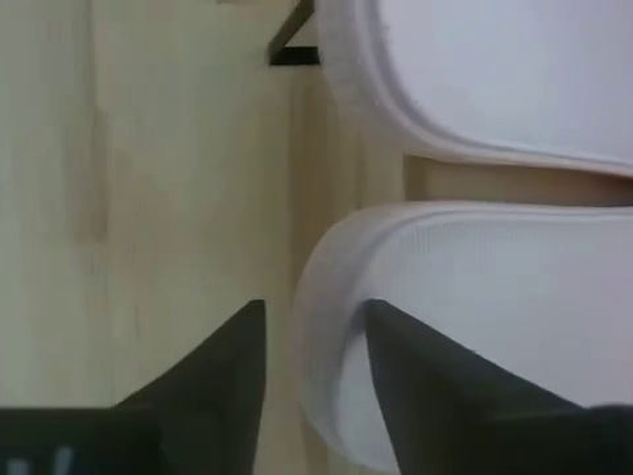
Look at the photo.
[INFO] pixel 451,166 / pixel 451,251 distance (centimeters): 2.8
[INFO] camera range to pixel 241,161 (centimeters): 26.2
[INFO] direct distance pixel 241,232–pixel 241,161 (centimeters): 4.4
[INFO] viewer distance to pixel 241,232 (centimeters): 26.6
